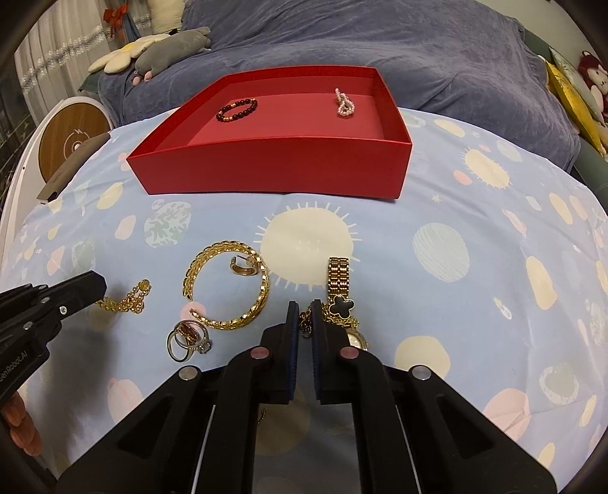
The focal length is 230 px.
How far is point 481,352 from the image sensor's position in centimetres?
10.1

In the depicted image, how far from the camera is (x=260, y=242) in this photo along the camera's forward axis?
156 millimetres

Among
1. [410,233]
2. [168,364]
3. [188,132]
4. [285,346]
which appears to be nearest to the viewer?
[285,346]

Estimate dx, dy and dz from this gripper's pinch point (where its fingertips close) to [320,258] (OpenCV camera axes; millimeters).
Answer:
(9, -29, 17)

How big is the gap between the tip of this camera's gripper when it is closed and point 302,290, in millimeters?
13

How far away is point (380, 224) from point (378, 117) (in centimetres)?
17.0

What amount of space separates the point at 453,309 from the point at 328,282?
8.1 centimetres

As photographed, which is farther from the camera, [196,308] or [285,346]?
[196,308]

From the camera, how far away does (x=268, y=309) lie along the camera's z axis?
130 mm

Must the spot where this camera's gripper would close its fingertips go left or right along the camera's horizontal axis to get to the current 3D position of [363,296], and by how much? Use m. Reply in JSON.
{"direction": "right", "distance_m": 0.033}

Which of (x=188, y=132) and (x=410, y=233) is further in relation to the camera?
(x=188, y=132)

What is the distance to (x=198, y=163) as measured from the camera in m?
0.161

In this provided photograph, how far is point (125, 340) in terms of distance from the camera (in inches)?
4.62

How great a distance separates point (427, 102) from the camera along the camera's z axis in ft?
1.781

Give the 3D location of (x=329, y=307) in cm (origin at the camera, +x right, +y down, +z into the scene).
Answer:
(1.4, 3.3, 12.5)

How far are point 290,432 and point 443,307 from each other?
0.112 metres

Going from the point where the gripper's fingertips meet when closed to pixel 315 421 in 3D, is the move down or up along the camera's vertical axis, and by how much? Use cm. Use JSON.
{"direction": "down", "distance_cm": 5.1}

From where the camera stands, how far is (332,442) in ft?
0.279

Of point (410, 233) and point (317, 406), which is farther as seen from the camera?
point (410, 233)

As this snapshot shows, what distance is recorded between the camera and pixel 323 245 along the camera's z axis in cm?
15.1

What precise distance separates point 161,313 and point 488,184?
30.9 cm

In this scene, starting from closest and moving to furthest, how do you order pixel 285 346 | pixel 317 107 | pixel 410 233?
1. pixel 285 346
2. pixel 410 233
3. pixel 317 107

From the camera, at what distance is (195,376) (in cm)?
6.4

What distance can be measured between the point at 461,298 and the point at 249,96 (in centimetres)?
39.0

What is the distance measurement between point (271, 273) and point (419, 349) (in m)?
0.099

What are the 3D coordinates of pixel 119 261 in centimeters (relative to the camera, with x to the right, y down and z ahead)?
(-15.8, 1.2, 15.5)

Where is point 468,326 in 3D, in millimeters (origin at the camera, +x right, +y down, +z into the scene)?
(101, 49, 112)
